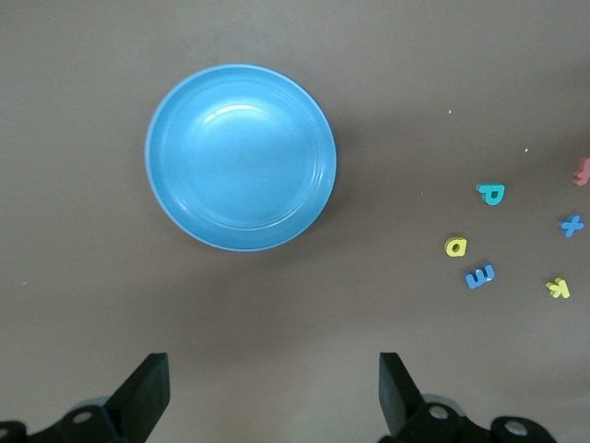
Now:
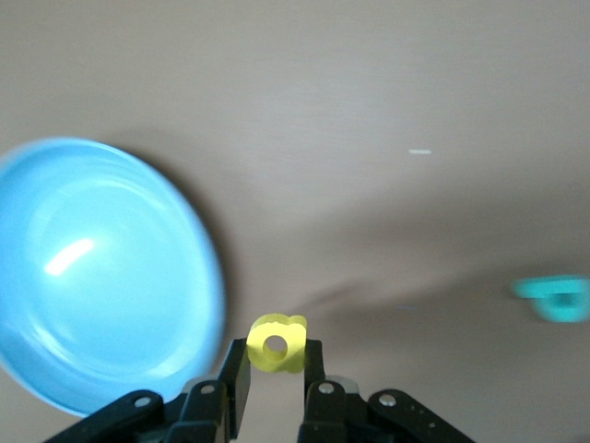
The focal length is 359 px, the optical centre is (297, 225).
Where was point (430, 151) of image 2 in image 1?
[454, 113]
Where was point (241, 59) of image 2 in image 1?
[367, 37]
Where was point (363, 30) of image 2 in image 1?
[439, 39]
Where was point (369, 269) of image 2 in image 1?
[410, 172]
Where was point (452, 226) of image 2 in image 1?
[455, 154]
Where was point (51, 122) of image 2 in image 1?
[219, 46]
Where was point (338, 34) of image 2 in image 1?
[425, 37]
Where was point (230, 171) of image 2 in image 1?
[346, 105]
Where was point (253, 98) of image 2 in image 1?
[369, 63]
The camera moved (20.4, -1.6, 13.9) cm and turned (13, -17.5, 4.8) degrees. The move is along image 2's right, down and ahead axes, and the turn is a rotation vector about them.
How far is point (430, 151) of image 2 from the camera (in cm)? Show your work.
In image 1: (454, 113)
Lens distortion: small
With the camera's turn undone = (454, 113) rotated by (-13, 17.5, -4.8) degrees = (587, 165)
Disparity in x = 587 - 430 = 157 px
Pixels from centre = 587 - 297 = 290 px
Depth = (focal length * move right - pixels from centre * move ahead) / disparity = (359 * 20.4 - 290 * 13.9) / 157 = (7323.6 - 4031) / 157 = 3292.6 / 157 = 21.0 cm
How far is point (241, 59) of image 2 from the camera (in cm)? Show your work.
In image 1: (367, 37)
Lens distortion: small
With the camera's turn undone = (367, 37) rotated by (-13, 17.5, -4.8) degrees = (466, 109)
Disparity in x = 466 - 241 = 225 px
Pixels from centre = 466 - 297 = 169 px
Depth = (focal length * move right - pixels from centre * move ahead) / disparity = (359 * 20.4 - 169 * 13.9) / 225 = (7323.6 - 2349.1) / 225 = 4974.5 / 225 = 22.1 cm
